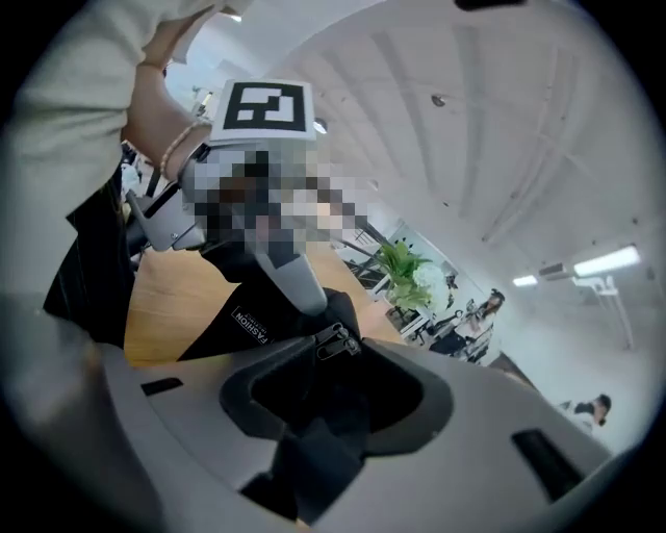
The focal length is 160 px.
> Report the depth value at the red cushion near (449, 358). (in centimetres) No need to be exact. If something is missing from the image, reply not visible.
not visible
> Where in the image can you see a white printed label? If something is missing from the image, reply not visible.
(250, 325)
> Give me the depth of pixel (479, 235). (in centimetres) No need to be exact.
I'd say 414 centimeters.
